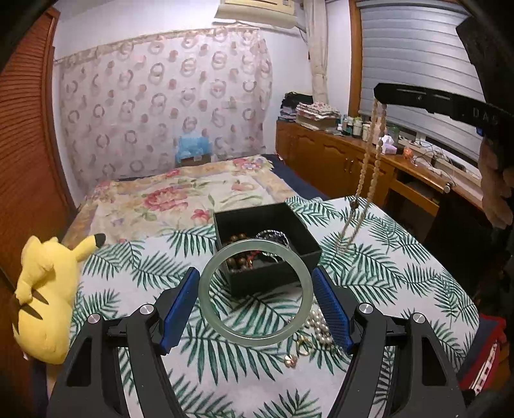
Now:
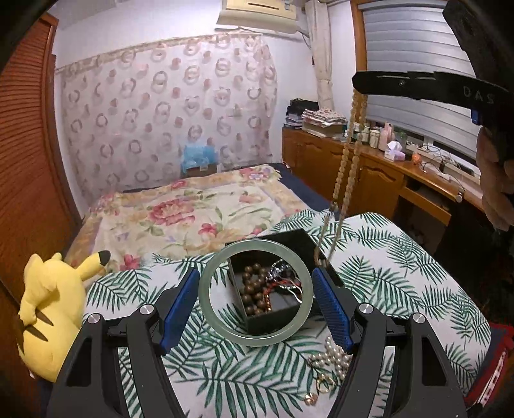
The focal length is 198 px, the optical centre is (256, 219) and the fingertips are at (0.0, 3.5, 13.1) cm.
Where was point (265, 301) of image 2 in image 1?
[249, 267]
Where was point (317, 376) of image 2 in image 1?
[297, 338]
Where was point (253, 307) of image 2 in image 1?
[237, 271]
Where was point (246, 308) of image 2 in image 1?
[230, 270]
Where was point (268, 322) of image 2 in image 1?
[249, 283]
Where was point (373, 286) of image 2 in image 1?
[353, 259]
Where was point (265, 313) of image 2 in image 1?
[245, 270]
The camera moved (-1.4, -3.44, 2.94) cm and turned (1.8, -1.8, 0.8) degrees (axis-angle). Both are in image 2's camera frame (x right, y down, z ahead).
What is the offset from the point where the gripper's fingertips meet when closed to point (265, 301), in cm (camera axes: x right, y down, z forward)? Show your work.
Match in image 1: (249, 267)
Lens distortion: too large to triangulate
Depth by eye ≈ 26.0 cm
Right of the camera ≈ 1.3 cm
Down from the camera ≈ 11.6 cm
Offset = (right, down, depth) - fingertips = (1.3, 11.6, 26.0) - (0.0, 3.5, 13.1) = (1.3, 8.1, 12.9) cm
Between the fingers? no
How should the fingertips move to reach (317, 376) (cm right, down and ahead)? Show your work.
Match in image 1: (297, 338)
Lens distortion: too large to triangulate
Depth by eye ≈ 17.1 cm
Right of the camera ≈ 7.2 cm
Down from the camera ≈ 18.6 cm
Offset = (right, down, depth) - fingertips = (7.2, 18.6, 17.1) - (0.0, 3.5, 13.1) = (7.2, 15.1, 4.0) cm
Between the fingers? no
